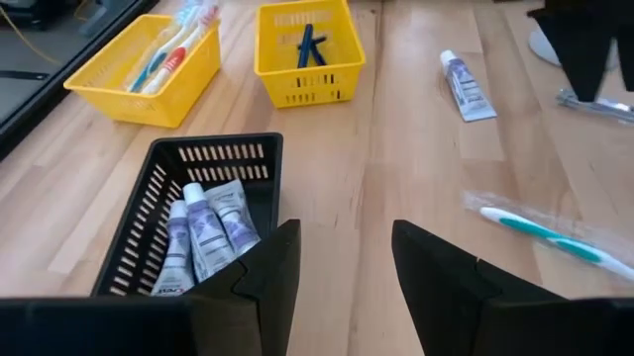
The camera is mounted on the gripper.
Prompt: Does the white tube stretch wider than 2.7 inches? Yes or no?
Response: No.

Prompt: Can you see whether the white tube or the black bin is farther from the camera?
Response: white tube

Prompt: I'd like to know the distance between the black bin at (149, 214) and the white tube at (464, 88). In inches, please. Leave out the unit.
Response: 13

